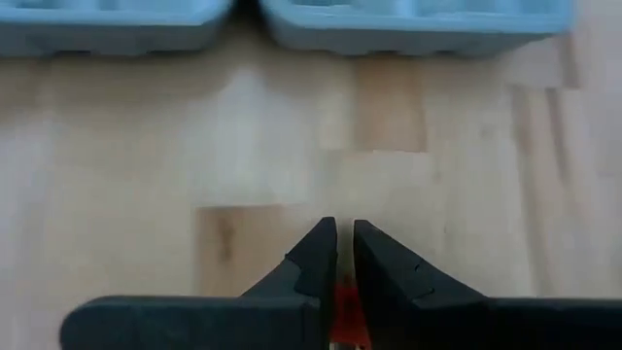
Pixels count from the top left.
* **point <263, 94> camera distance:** 11 centimetres.
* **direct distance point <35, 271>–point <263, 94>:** 9 centimetres.
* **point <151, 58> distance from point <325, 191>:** 8 centimetres.
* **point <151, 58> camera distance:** 11 centimetres.
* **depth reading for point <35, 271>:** 9 centimetres.
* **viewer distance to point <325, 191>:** 11 centimetres.
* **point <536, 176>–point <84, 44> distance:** 18 centimetres.
